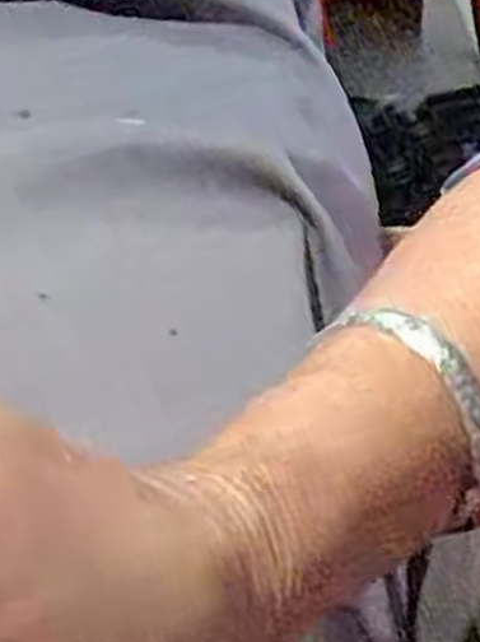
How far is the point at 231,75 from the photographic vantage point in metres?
0.466

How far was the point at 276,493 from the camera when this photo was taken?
0.586 feet

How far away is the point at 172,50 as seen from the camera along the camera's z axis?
47.8cm

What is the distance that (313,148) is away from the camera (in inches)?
16.97

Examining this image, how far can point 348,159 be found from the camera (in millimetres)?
433

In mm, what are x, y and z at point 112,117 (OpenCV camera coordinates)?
(-52, -84, 421)

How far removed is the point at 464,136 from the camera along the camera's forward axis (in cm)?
87.8

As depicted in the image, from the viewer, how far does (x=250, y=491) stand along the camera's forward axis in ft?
0.579

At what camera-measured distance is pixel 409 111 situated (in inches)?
34.99

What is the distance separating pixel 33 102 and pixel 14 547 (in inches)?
14.23

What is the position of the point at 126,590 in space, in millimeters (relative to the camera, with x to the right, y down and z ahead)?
(-15, 35, 136)

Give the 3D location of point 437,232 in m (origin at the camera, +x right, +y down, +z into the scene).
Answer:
(0.051, -0.023, 0.263)

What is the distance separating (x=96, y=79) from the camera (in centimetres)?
45.6
